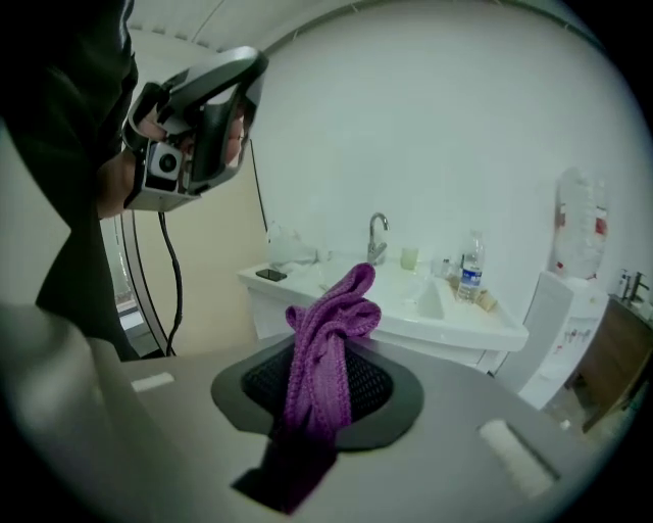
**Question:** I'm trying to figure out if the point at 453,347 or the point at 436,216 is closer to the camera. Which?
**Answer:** The point at 453,347 is in front.

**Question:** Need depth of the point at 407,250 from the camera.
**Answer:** Depth: 0.689 metres.

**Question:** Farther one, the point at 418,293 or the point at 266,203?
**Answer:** The point at 266,203 lies farther out.

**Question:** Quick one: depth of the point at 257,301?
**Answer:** 0.759 metres.

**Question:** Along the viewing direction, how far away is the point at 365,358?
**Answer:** The depth is 0.071 metres.

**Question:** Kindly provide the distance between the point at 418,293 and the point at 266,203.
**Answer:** About 1.232 metres, straight-line.

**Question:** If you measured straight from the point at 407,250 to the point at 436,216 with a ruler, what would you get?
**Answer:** The distance is about 0.219 metres.

